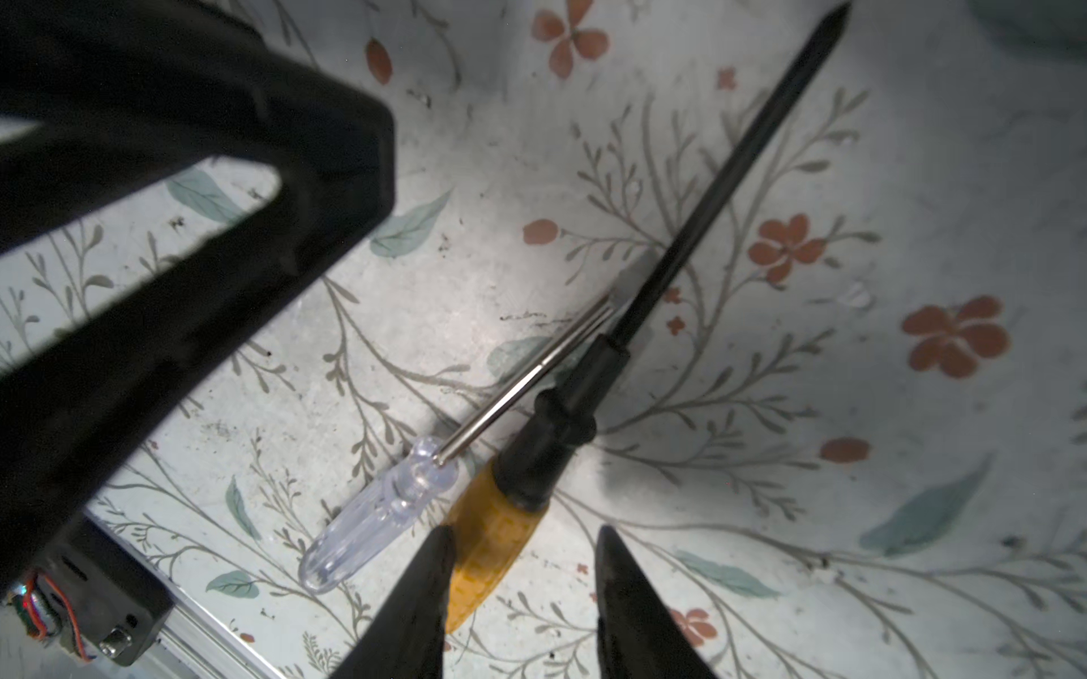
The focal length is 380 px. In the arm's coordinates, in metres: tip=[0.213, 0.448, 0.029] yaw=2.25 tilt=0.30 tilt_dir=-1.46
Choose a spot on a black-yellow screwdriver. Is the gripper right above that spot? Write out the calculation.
Black-yellow screwdriver: at (496, 515)
Where the gripper would land: (520, 548)
Gap right in the picture ≈ -0.006 m
Gap up in the picture ≈ 0.009 m
Picture right, in the arm's axes = (cos(yaw), sin(yaw)) = (cos(2.25), sin(2.25)) = (-0.628, 0.778)
Picture up, in the arm's axes = (-sin(yaw), cos(yaw)) = (-0.778, -0.628)
Move = gap right * picture right + gap up * picture up = -0.006 * (-0.628, 0.778) + 0.009 * (-0.778, -0.628) = (-0.003, -0.010) m
Goal = tip + move = (0.213, 0.448) + (-0.003, -0.010) = (0.210, 0.438) m
Distance to move = sqrt((-0.003)^2 + (-0.010)^2) = 0.010 m
Lined up (within 0.02 m)? 0.010 < 0.02, so yes
